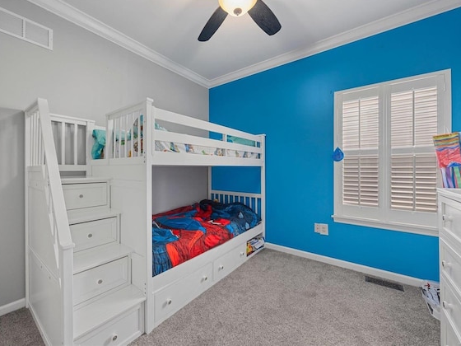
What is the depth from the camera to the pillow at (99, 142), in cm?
214.8
